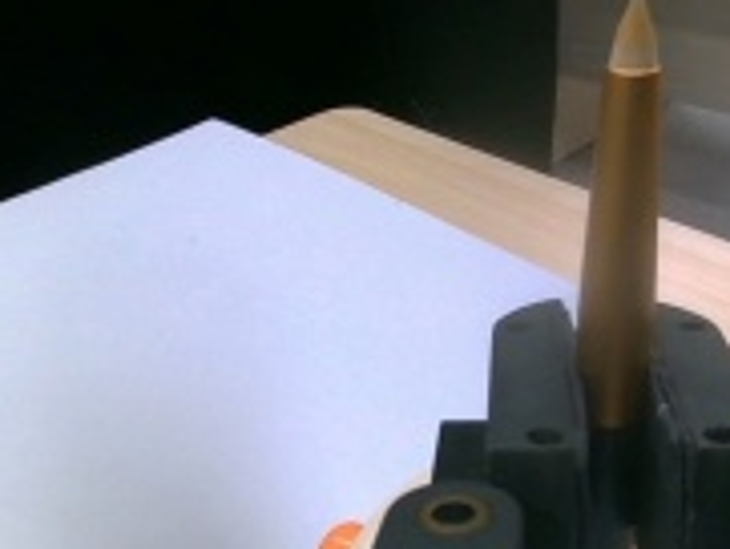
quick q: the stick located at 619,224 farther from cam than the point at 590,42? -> no
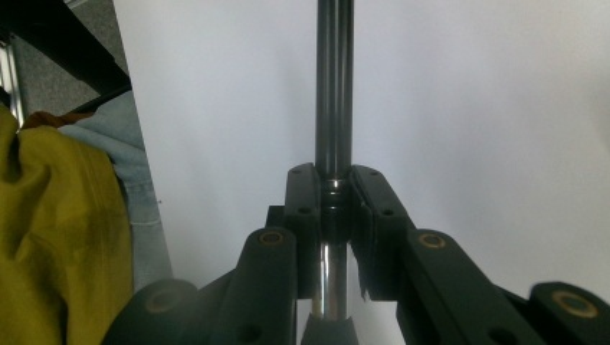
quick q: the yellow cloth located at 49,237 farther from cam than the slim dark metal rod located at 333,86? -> yes
